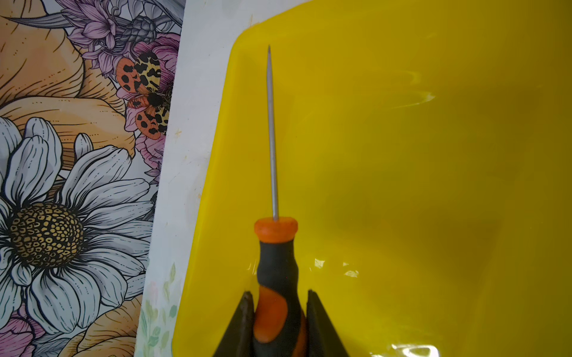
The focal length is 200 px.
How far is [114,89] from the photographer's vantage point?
36.3 centimetres

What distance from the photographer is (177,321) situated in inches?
6.45

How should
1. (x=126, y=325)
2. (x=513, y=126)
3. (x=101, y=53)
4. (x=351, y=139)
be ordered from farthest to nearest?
(x=126, y=325) → (x=101, y=53) → (x=351, y=139) → (x=513, y=126)

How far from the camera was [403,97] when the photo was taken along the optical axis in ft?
0.434

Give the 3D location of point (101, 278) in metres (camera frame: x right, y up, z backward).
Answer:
(-0.342, -0.163, -0.380)

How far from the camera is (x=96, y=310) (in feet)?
1.248

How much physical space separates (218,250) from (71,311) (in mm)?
398

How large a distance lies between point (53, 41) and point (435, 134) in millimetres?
502

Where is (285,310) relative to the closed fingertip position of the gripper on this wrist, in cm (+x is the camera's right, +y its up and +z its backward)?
(0.3, 0.6, 1.7)

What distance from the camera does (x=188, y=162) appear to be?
32.5 cm

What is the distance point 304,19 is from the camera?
11.0cm

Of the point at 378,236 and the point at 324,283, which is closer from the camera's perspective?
the point at 378,236

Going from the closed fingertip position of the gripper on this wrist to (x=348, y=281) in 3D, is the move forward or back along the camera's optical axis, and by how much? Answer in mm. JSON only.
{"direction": "forward", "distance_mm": 61}

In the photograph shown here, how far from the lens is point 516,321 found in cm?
10.0

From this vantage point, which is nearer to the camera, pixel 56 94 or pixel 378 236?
pixel 378 236

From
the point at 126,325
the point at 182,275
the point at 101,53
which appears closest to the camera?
the point at 182,275

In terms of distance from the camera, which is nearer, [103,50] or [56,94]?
[56,94]

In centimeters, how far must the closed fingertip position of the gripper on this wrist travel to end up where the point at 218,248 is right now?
9.1

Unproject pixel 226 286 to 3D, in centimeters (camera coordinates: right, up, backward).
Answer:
(-5.1, -8.7, -18.7)

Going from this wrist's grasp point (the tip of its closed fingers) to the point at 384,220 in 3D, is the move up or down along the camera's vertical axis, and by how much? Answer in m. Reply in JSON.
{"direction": "up", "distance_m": 0.028}

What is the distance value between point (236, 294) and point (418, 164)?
19.1cm

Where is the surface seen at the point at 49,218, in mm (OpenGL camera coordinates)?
(-369, -45, -319)

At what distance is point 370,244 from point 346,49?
4.73 inches

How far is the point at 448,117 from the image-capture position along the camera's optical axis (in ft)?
0.399

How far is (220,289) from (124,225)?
13.30 inches

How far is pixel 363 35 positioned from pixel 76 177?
0.456 meters

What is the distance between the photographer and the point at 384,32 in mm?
93
